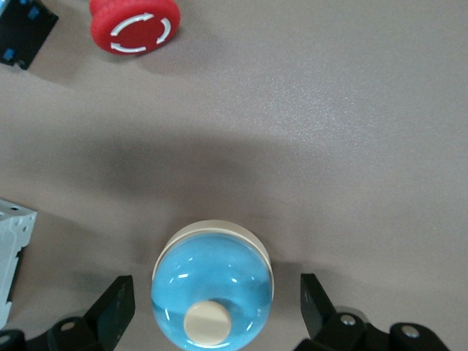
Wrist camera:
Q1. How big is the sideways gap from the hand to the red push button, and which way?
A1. 33 mm to the left

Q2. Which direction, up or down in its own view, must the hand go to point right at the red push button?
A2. Up

